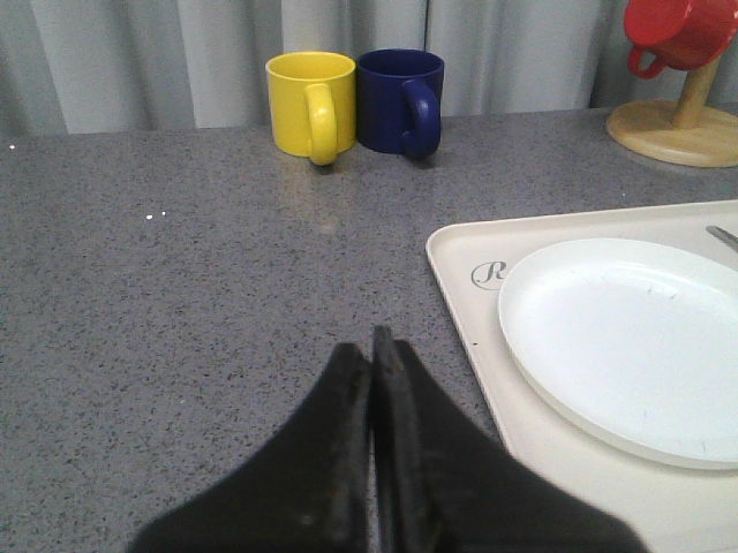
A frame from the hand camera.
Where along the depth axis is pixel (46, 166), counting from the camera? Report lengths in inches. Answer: 21.7 inches from the camera.
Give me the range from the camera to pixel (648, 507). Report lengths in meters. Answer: Close to 0.271 meters.
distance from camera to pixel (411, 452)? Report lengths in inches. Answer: Somewhere near 3.0 inches.
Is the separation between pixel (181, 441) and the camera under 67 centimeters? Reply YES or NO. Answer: YES
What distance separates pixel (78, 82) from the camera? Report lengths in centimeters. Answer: Maybe 58.9 centimeters.
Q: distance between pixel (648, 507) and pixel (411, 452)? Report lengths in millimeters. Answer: roughly 251 millimeters
